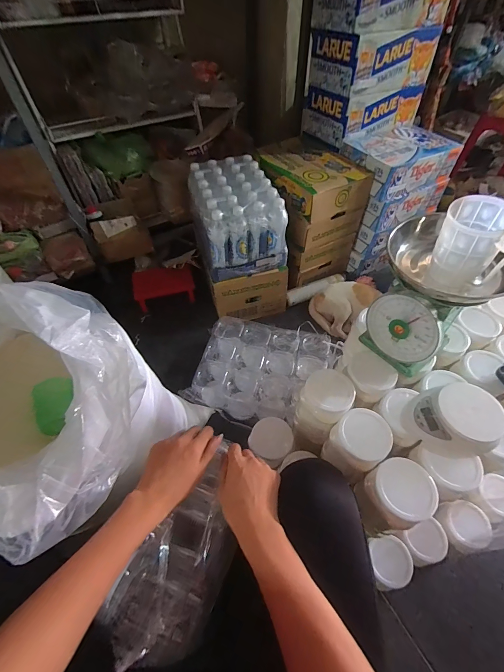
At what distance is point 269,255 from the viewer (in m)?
1.044

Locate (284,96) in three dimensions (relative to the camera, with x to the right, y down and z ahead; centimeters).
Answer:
(16.1, -120.2, 153.6)

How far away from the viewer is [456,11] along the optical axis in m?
1.454

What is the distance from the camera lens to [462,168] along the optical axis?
2.165 meters

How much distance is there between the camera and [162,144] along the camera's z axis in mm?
1415

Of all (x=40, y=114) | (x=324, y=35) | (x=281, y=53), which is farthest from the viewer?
(x=281, y=53)

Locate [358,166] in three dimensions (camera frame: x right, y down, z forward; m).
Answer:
(0.381, -0.609, 1.102)

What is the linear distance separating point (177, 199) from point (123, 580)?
1.388m

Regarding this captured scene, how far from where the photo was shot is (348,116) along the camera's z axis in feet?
3.575

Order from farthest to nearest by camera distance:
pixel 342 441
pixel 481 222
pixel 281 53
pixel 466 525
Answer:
pixel 281 53
pixel 466 525
pixel 342 441
pixel 481 222

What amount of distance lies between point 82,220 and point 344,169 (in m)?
1.018

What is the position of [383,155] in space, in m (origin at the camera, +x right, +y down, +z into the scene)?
(0.457, -0.624, 1.062)

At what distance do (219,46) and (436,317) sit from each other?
1841 mm

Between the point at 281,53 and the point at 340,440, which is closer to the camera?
the point at 340,440

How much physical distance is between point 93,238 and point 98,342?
1.072m

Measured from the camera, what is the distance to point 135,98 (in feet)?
4.014

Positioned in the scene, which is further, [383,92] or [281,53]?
[281,53]

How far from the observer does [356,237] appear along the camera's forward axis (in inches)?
49.96

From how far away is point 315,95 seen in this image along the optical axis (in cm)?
118.2

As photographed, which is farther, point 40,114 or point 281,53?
point 281,53

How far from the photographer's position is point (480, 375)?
59.4cm

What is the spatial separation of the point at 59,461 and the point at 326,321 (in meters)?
1.001

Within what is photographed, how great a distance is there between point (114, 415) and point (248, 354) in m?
0.647
